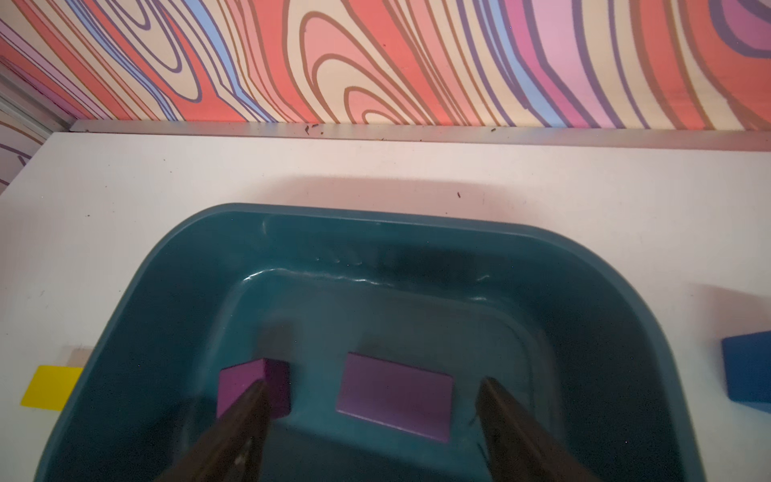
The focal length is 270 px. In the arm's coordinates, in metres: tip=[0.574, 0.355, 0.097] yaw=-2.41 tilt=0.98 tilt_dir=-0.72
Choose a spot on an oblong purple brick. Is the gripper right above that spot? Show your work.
Oblong purple brick: at (394, 396)
Where the gripper would land: (392, 397)
Gap right in the picture ≈ 0.001 m
Gap up in the picture ≈ 0.001 m
Picture right, in the arm's axes = (cos(yaw), sin(yaw)) = (cos(-2.41), sin(-2.41)) = (-0.744, -0.668)
Picture up, in the arm's axes = (-sin(yaw), cos(yaw)) = (0.668, -0.744)
Move = gap right × picture right + gap up × picture up = 0.001 × (-0.744, -0.668) + 0.001 × (0.668, -0.744) = (0.000, -0.001) m
New position = tip + move = (0.574, 0.355) + (0.000, -0.001) = (0.574, 0.354) m
Distance to move = √(0.000² + (-0.001)²) = 0.001 m
Lined up (within 0.02 m)? 0.001 < 0.02, so yes
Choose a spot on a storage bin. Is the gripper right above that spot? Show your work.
Storage bin: at (416, 233)
Where the gripper would land: (392, 397)
Gap right in the picture ≈ 0.018 m
Gap up in the picture ≈ 0.068 m
Picture right, in the arm's axes = (cos(yaw), sin(yaw)) = (cos(-2.41), sin(-2.41)) = (-0.744, -0.668)
Picture up, in the arm's axes = (-sin(yaw), cos(yaw)) = (0.668, -0.744)
Move = gap right × picture right + gap up × picture up = 0.018 × (-0.744, -0.668) + 0.068 × (0.668, -0.744) = (0.032, -0.063) m
New position = tip + move = (0.574, 0.355) + (0.032, -0.063) = (0.606, 0.292) m
Distance to move = √(0.032² + (-0.063)²) = 0.071 m
Lined up (within 0.02 m)? 0.071 ≥ 0.02, so no
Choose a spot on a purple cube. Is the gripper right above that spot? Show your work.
Purple cube: at (237, 383)
Where the gripper would land: (392, 397)
Gap right in the picture ≈ -0.087 m
Gap up in the picture ≈ 0.007 m
Picture right, in the arm's axes = (cos(yaw), sin(yaw)) = (cos(-2.41), sin(-2.41)) = (-0.744, -0.668)
Picture up, in the arm's axes = (-sin(yaw), cos(yaw)) = (0.668, -0.744)
Move = gap right × picture right + gap up × picture up = -0.087 × (-0.744, -0.668) + 0.007 × (0.668, -0.744) = (0.069, 0.053) m
New position = tip + move = (0.574, 0.355) + (0.069, 0.053) = (0.643, 0.408) m
Distance to move = √(0.069² + 0.053²) = 0.087 m
Lined up (within 0.02 m)? 0.087 ≥ 0.02, so no
